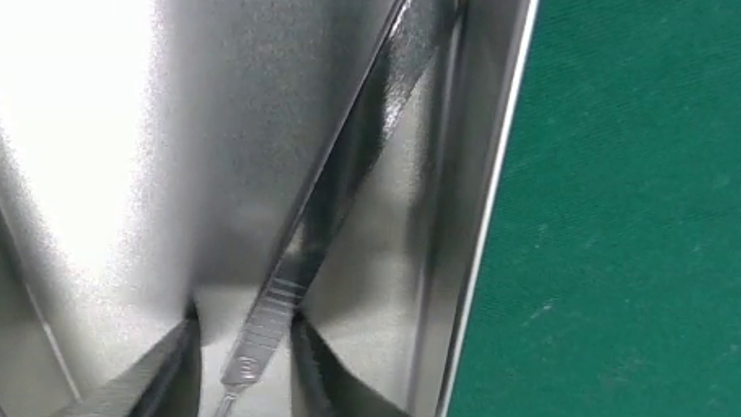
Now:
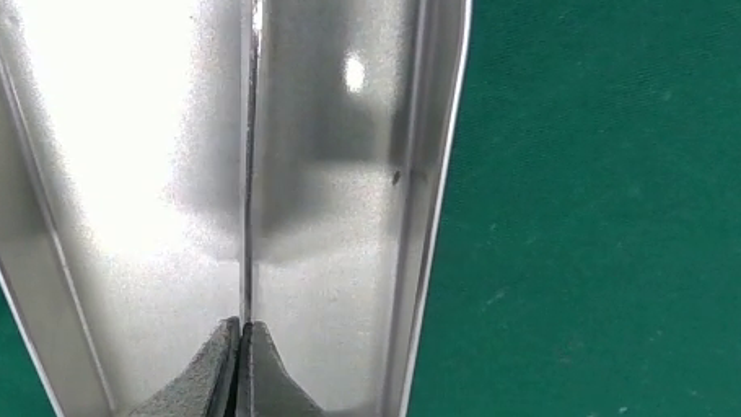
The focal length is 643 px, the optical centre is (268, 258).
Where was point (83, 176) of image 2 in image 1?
[41, 174]
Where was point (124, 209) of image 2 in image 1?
[93, 212]
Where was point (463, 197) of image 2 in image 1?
[508, 193]
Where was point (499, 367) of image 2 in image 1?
[541, 387]
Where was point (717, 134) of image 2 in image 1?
out of view
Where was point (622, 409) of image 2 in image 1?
out of view
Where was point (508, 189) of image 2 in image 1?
[565, 182]
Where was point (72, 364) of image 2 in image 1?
[41, 394]
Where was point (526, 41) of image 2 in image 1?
out of view
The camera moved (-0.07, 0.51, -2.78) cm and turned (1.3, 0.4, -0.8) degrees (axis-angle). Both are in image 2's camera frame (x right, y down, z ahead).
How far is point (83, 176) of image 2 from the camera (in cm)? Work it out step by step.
Match in image 1: (41, 174)
Lens distortion: small
Corrected for the turn = (41, 174) rotated by (-1.3, -0.4, 0.8) degrees = (38, 185)
Shift in x = 38 − 83 = -45 px
Pixels from centre = 38 − 268 = -230 px
Depth = (focal length × move right − pixels from centre × move ahead) ÷ shift = (643 × (-0.07) − (-230) × (-2.78)) ÷ (-45) = (-45.01 − 639.4) ÷ (-45) = -684.41 ÷ (-45) = 15.2 cm
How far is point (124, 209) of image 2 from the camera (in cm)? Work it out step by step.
Match in image 1: (93, 212)
Lens distortion: small
Corrected for the turn = (93, 212) rotated by (-1.3, -0.4, 0.8) degrees = (89, 224)
Shift in x = 89 − 124 = -35 px
Pixels from centre = 89 − 268 = -179 px
Depth = (focal length × move right − pixels from centre × move ahead) ÷ shift = (643 × (-0.07) − (-179) × (-2.78)) ÷ (-35) = (-45.01 − 497.62) ÷ (-35) = -542.63 ÷ (-35) = 15.5 cm
